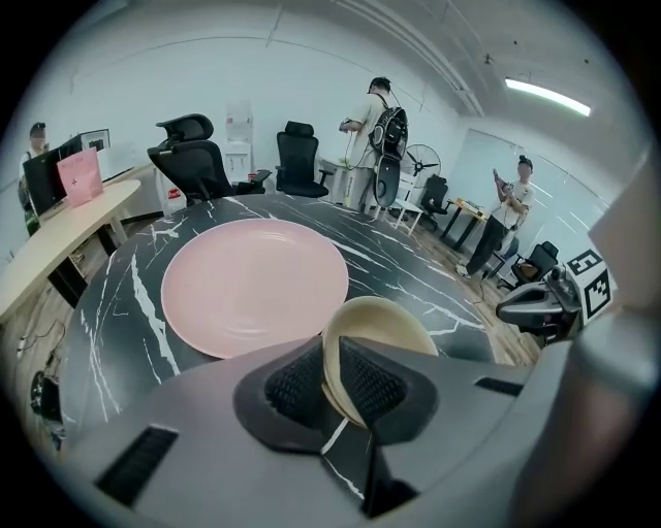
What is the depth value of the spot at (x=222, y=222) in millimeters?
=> 312
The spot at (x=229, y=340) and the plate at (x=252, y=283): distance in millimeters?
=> 90
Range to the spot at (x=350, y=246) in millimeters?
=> 334
